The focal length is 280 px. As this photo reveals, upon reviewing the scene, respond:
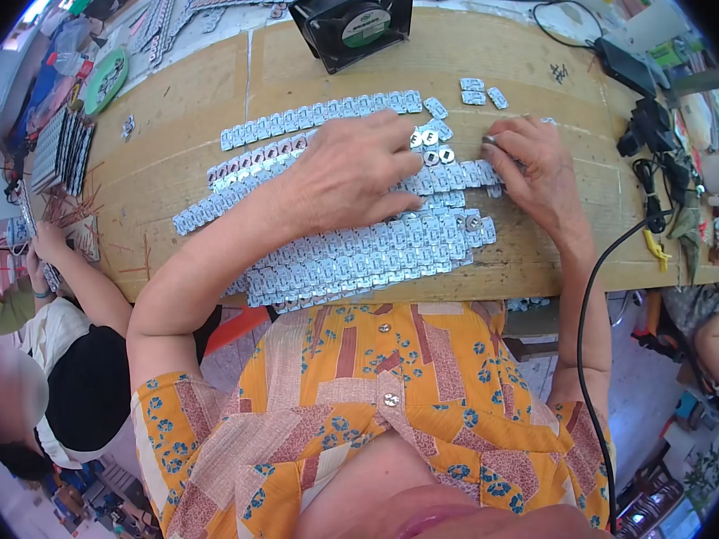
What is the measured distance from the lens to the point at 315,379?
229 millimetres

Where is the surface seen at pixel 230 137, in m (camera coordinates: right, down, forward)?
(-0.162, -0.169, 0.296)

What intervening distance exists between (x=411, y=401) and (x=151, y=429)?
22.8 cm

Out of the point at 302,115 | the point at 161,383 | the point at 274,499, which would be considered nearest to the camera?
the point at 274,499

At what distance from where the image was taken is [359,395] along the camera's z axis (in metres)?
0.209

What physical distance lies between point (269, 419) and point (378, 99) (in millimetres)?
344

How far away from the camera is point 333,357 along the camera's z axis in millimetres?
249

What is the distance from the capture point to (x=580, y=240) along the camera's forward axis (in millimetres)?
207

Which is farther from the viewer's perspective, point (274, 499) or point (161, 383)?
point (161, 383)

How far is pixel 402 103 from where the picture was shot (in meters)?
0.272

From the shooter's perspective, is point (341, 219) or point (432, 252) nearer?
point (341, 219)

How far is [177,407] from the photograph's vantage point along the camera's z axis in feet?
0.603

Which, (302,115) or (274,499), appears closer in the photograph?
(274,499)

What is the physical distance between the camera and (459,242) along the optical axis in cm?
28.1

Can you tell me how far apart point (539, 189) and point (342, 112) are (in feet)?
0.737

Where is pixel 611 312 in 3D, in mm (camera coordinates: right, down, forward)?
(1325, 206, 980)

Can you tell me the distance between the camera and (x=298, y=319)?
32.6 centimetres

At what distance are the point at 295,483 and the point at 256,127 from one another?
0.362 m

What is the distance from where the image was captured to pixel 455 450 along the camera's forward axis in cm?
13.8

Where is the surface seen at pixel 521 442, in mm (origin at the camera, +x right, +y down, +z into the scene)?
(129, 134, 157)

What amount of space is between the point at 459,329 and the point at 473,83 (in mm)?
290

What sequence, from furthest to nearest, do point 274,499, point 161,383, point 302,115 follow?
point 302,115
point 161,383
point 274,499

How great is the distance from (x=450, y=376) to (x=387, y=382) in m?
0.054
